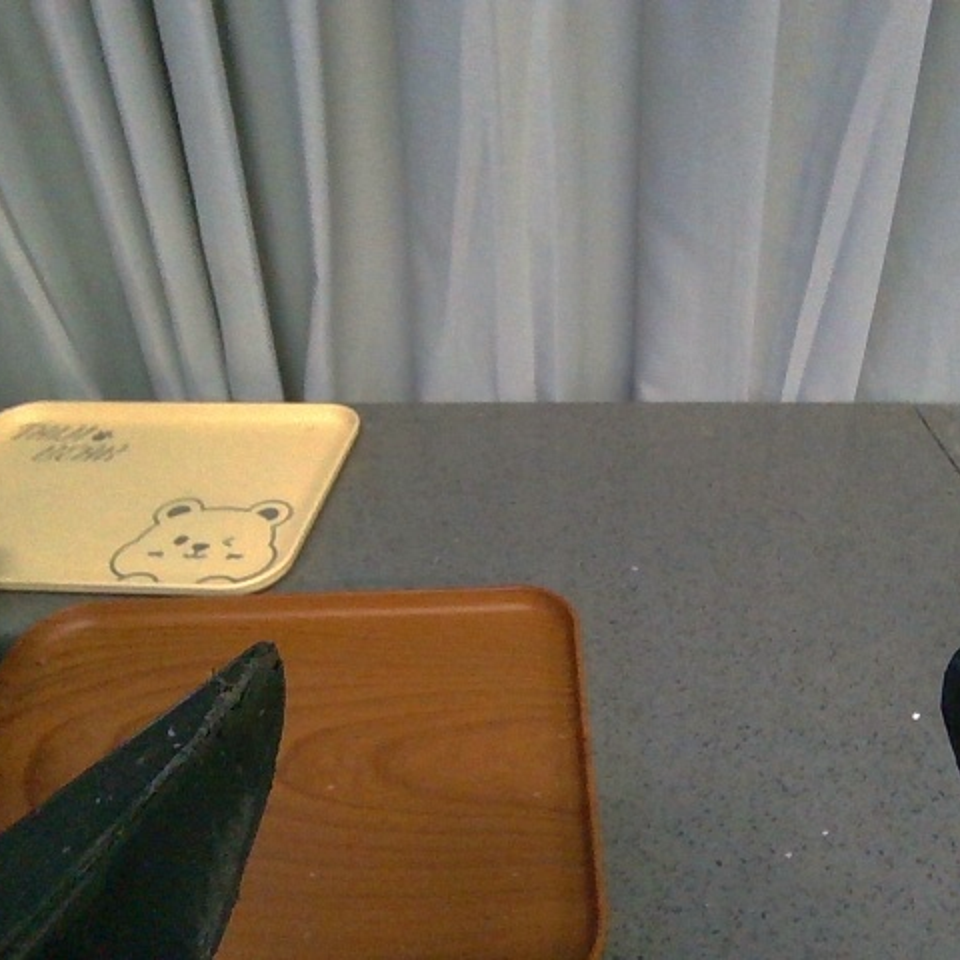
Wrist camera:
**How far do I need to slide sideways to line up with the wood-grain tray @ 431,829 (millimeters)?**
Left 60 mm.

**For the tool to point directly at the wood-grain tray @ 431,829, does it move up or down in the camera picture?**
Down.

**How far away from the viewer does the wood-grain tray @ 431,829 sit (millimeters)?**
348 mm.

